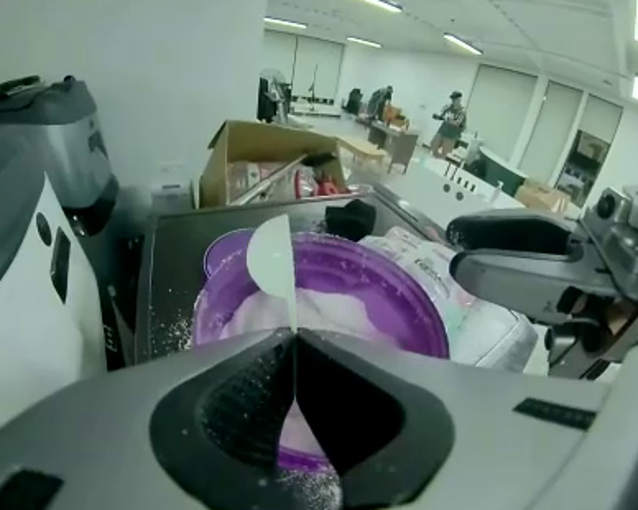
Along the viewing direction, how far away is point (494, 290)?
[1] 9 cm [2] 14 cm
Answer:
[2]
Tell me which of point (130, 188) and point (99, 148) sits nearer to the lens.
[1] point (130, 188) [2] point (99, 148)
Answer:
[2]
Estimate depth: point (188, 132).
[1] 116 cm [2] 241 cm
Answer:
[1]
